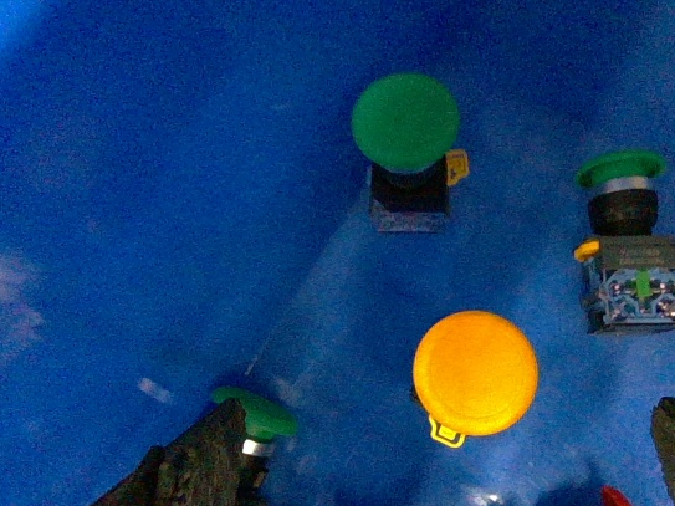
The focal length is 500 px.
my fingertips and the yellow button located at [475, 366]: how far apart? I estimate 2 inches.
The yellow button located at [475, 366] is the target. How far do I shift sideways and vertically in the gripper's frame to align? Move 1 inch to the right and 1 inch down.
